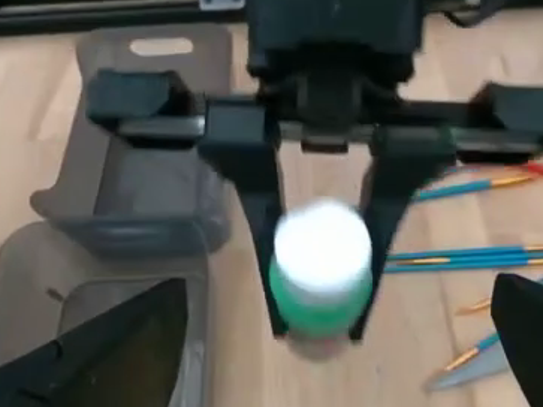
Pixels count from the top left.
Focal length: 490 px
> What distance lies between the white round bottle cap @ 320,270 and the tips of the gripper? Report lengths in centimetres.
around 4.5 cm
